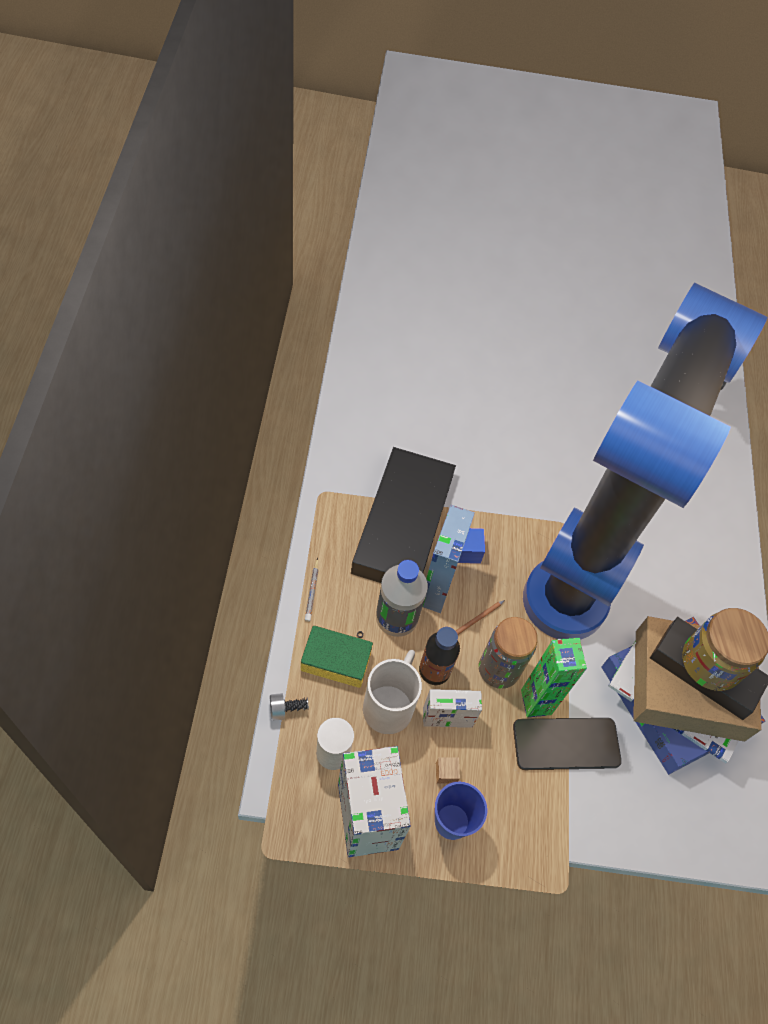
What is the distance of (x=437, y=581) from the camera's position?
1391mm

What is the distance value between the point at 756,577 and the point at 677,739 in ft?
1.163

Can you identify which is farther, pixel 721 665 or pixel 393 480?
pixel 393 480

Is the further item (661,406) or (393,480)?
(393,480)

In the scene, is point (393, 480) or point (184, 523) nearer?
point (393, 480)

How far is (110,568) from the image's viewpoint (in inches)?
50.52

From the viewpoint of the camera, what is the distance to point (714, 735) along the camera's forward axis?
1.354 metres

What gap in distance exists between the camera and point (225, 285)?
1.809m

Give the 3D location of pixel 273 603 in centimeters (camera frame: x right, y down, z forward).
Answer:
(-27.7, 23.0, 236.1)

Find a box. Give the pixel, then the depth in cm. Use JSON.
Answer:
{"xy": [452, 708], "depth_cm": 131.6}

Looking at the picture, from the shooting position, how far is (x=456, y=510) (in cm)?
136.3

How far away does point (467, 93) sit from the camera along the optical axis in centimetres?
212.9

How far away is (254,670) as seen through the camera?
2269 millimetres

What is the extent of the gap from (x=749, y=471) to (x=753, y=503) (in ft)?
0.218

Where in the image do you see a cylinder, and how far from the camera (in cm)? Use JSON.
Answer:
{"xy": [333, 742], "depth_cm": 127.5}

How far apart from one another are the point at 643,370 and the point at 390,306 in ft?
1.612

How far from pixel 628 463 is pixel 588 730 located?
528 millimetres

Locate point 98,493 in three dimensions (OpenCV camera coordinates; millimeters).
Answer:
(-357, -23, 1176)

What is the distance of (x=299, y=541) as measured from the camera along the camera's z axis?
4.988 ft
